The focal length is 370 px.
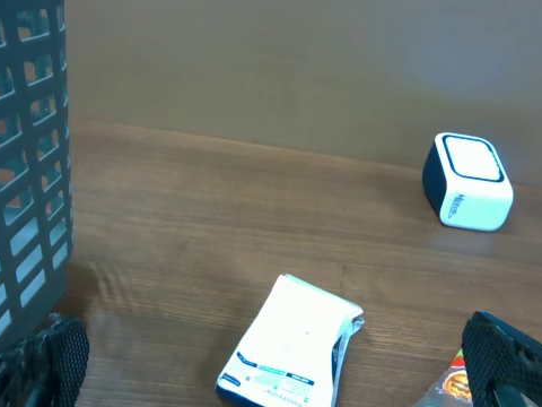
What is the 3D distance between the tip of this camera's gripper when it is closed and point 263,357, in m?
0.178

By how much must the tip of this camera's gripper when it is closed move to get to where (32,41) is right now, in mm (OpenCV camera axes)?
(-126, -119, 98)

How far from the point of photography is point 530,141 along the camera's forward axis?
0.580 meters

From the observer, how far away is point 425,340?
31.5 centimetres

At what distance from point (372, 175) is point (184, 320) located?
0.381 meters

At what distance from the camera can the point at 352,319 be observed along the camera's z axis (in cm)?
29.2

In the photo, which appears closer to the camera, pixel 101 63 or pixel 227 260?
pixel 227 260

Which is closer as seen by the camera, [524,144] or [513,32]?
[513,32]

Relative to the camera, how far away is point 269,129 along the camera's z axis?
0.612 metres

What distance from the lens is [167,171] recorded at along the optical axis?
1.680ft

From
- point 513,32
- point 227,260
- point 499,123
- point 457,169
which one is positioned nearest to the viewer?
point 227,260

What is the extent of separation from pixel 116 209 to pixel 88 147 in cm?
17.6

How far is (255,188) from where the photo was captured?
50.2cm

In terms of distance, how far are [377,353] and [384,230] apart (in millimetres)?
187

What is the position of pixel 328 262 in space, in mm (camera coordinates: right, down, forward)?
(61, 63, 388)

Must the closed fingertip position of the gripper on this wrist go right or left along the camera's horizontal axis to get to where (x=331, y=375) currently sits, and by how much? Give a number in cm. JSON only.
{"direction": "right", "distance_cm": 4.1}

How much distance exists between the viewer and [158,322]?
30.0 cm

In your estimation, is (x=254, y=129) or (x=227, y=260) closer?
(x=227, y=260)

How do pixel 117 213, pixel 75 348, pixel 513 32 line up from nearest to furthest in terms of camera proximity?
pixel 75 348 < pixel 117 213 < pixel 513 32

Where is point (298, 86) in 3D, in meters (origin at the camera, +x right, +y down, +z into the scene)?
(0.043, -0.182, 0.570)

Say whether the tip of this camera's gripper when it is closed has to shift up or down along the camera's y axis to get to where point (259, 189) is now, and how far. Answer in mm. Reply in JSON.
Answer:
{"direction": "up", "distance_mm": 53}

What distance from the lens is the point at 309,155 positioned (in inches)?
24.04

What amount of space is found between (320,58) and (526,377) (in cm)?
53.9

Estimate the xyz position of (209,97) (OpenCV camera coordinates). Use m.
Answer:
(-0.099, -0.170, 0.594)

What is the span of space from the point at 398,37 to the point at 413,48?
1.11 inches

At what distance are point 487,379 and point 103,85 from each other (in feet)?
2.145

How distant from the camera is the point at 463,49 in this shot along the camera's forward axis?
0.520m
